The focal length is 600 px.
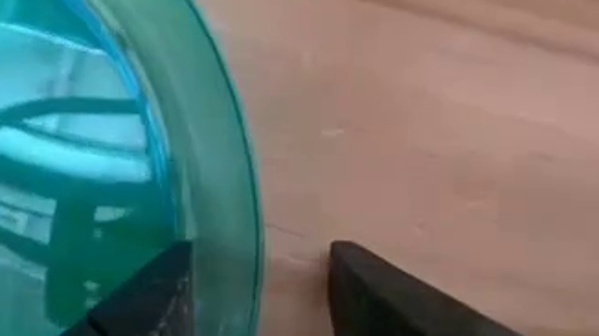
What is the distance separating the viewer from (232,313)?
4.55 inches

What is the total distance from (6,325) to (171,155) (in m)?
0.05

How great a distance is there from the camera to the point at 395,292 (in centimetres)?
8.5

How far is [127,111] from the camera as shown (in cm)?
11.2

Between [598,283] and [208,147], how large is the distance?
2.89 inches

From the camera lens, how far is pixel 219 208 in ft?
0.37

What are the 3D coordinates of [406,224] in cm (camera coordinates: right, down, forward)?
(1.9, 1.0, 11.3)

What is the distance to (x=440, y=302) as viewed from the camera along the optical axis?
8.3cm

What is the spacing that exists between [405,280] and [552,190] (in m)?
0.04

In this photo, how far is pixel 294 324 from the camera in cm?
11.5

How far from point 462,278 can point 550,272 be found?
15mm

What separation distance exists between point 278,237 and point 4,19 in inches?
2.66

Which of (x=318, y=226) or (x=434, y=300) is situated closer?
(x=434, y=300)

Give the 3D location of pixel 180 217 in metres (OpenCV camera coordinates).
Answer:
(-0.023, 0.010, 0.113)

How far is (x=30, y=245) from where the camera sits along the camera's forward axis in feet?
0.37

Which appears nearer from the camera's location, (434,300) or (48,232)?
(434,300)

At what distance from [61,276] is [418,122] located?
0.07m

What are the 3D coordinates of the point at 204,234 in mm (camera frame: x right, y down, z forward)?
(-18, 13, 114)

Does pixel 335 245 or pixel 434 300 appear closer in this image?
pixel 434 300

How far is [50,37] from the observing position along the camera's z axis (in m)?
0.11

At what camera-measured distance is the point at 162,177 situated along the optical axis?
11.3 cm
